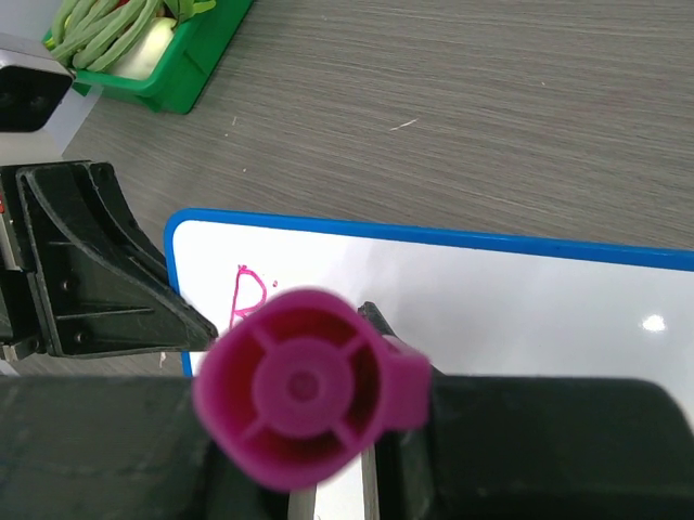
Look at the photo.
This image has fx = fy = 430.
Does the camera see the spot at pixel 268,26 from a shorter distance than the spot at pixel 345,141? No
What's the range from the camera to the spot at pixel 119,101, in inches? 20.6 inches
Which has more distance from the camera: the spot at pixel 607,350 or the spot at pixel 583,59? The spot at pixel 583,59
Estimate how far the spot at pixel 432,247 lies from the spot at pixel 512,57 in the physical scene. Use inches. 10.5 inches
